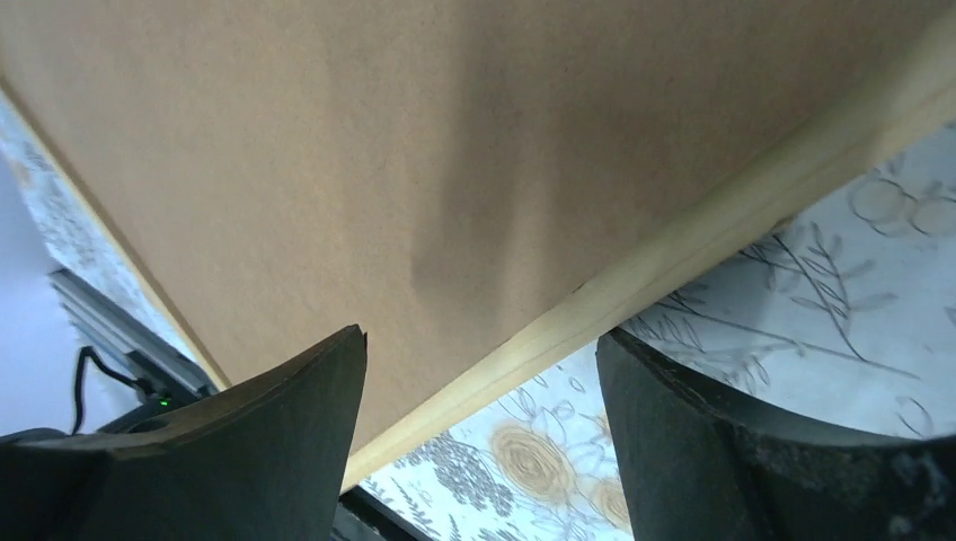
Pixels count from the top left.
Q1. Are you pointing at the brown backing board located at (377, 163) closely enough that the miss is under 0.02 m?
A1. no

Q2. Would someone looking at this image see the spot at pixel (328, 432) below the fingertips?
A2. yes

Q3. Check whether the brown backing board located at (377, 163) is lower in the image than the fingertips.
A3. no

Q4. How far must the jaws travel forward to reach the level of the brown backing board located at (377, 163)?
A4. ~2.5 in

